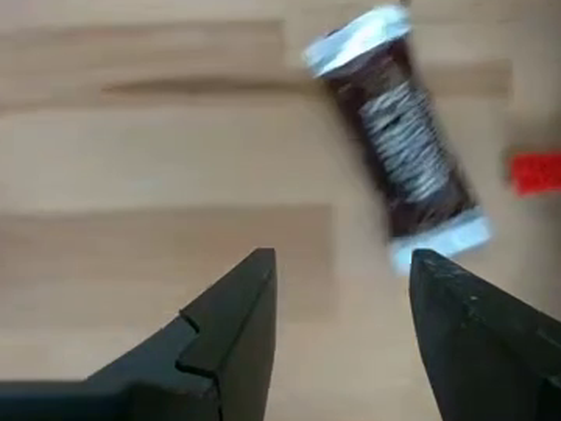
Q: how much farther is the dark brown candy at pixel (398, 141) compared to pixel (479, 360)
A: approx. 79 millimeters
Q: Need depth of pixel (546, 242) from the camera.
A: approx. 168 millimeters
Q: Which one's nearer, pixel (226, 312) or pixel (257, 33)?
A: pixel (226, 312)
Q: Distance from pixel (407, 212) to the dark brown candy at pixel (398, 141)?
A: approx. 24 millimeters
